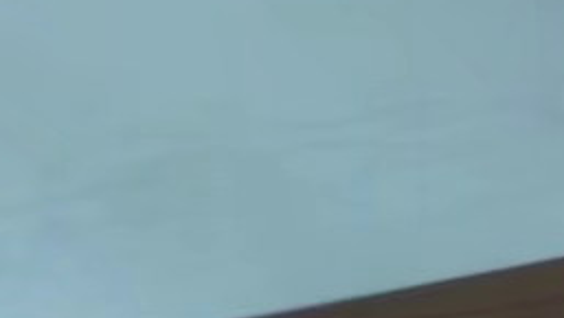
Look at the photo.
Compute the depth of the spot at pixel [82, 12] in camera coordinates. Approx. 481mm.
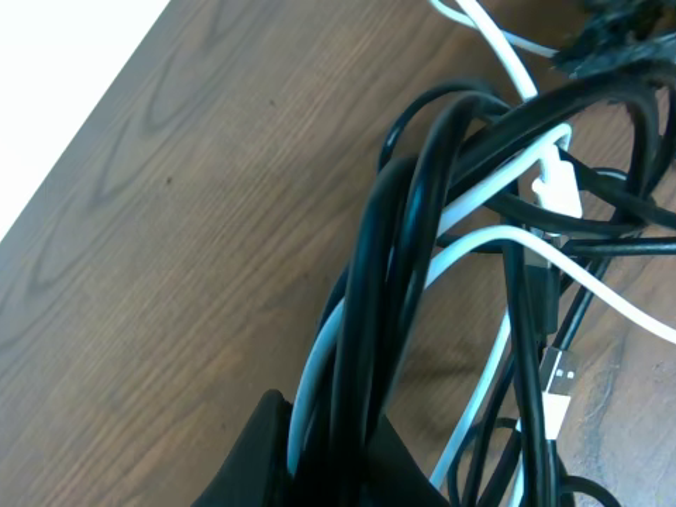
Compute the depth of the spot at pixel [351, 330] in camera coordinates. Approx. 72mm.
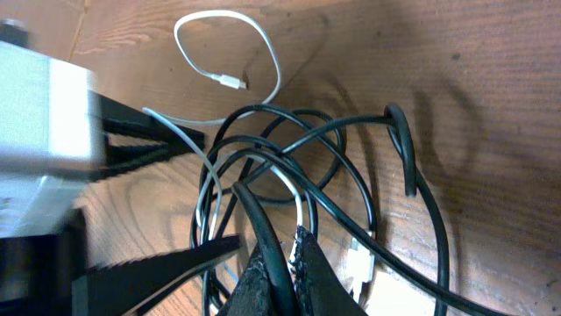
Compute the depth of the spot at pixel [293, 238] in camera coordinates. Approx. 194mm.
